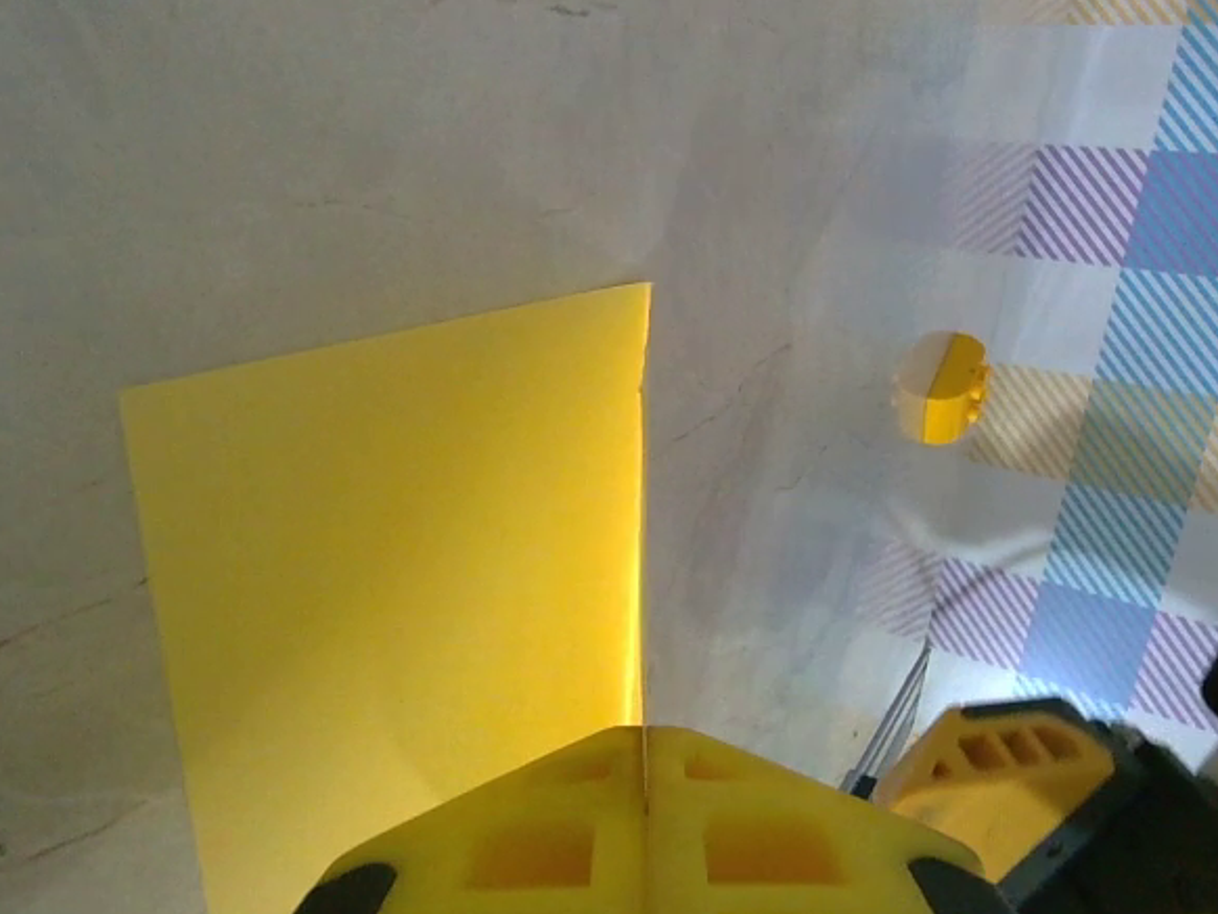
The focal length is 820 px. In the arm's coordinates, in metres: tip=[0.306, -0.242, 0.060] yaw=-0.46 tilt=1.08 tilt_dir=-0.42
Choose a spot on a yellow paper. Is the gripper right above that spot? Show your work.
Yellow paper: at (392, 523)
Going straight down, the gripper lands at: (372, 665)
Offset right in the picture ~ 0.007 m
Offset up in the picture ~ 0.019 m
Picture right, in the arm's axes = (cos(yaw), sin(yaw)) = (cos(-0.46), sin(-0.46)) = (0.896, -0.444)
Picture up, in the arm's axes = (-sin(yaw), cos(yaw)) = (0.444, 0.896)
Move = offset right * picture right + offset up * picture up = 0.007 * (0.896, -0.444) + 0.019 * (0.444, 0.896) = (0.015, 0.014) m
New position = tip + move = (0.306, -0.242) + (0.015, 0.014) = (0.321, -0.228) m
Length of the move = sqrt(0.015**2 + 0.014**2) = 0.021 m
Lined up (within 0.02 m)? 0.021 >= 0.02, so no
